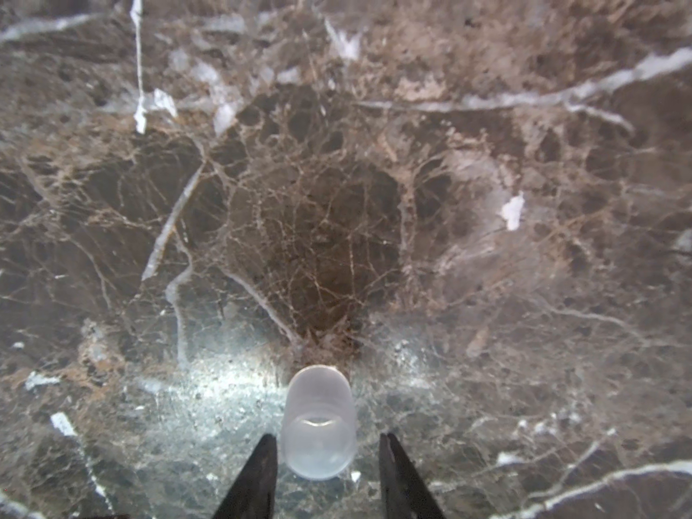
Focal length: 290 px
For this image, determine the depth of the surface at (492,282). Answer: 113 millimeters.
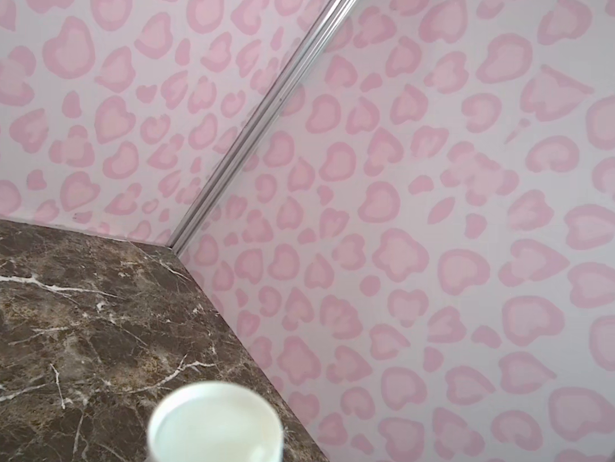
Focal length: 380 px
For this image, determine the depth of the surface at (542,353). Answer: 643 millimeters.
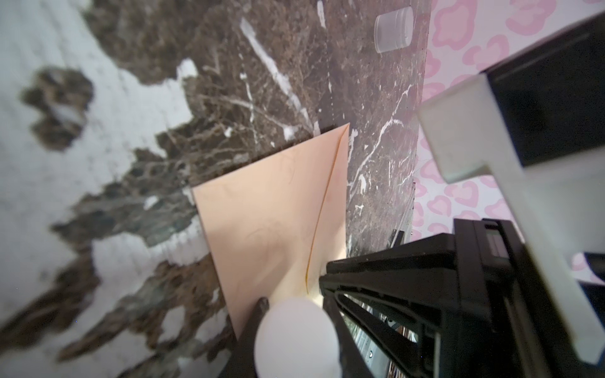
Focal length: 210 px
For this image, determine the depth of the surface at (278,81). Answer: 88 millimeters.
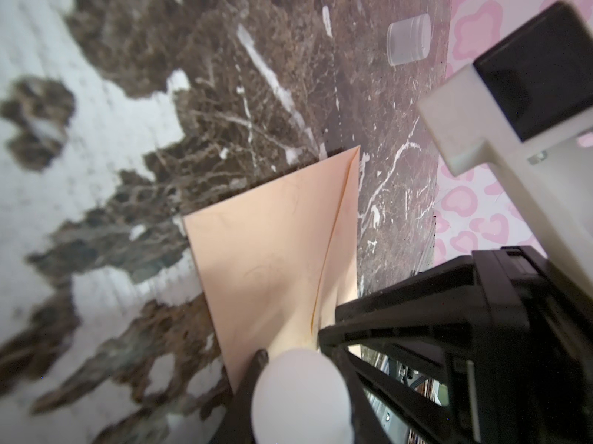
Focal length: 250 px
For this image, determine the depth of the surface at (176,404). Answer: 70 millimeters.
